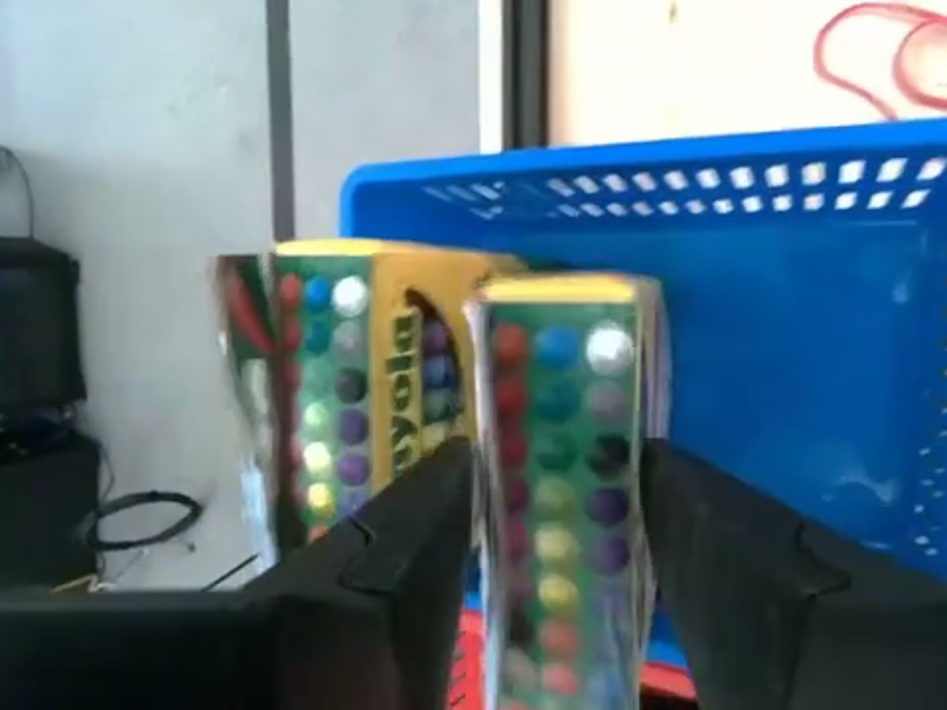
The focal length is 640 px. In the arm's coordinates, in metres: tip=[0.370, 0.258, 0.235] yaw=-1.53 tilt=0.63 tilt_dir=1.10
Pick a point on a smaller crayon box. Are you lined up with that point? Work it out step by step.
Smaller crayon box: at (569, 336)
Where the gripper would land if it went straight down: (561, 472)
Error right in the picture ≈ 0.005 m
Error up in the picture ≈ 0.024 m
Picture right, in the arm's axes = (cos(yaw), sin(yaw)) = (cos(-1.53), sin(-1.53)) = (0.041, -0.999)
Picture up, in the arm's axes = (-sin(yaw), cos(yaw)) = (0.999, 0.041)
Move = error right × picture right + error up × picture up = 0.005 × (0.041, -0.999) + 0.024 × (0.999, 0.041) = (0.024, -0.004) m
Target = tip + move = (0.370, 0.258) + (0.024, -0.004) = (0.394, 0.254) m
Distance to move = √(0.024² + (-0.004)²) = 0.024 m
Lined up (within 0.02 m)? 0.024 ≥ 0.02, so no
